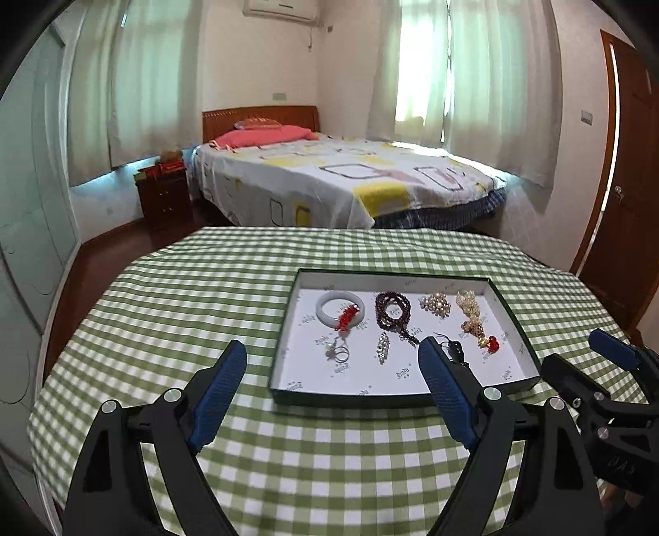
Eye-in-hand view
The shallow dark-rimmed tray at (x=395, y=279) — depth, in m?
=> 0.389 metres
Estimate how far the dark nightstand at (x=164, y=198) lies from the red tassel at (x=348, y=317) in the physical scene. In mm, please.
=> 2064 millimetres
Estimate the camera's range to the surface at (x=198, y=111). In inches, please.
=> 65.7 inches
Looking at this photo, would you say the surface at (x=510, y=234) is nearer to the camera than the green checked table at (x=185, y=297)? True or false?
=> false
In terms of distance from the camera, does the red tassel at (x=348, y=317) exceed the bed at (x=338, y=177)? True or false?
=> false
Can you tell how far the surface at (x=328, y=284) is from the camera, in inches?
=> 15.6 inches
